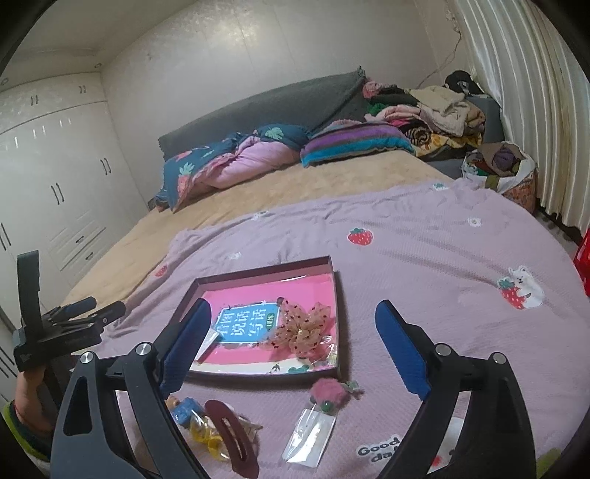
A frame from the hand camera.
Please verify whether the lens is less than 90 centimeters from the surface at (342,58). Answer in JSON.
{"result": false}

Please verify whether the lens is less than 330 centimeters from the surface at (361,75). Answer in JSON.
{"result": true}

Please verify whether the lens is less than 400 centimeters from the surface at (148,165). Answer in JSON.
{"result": true}

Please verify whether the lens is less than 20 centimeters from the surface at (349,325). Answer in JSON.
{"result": false}

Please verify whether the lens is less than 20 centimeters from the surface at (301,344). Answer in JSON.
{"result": false}

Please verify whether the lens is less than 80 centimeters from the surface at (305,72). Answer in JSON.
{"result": false}

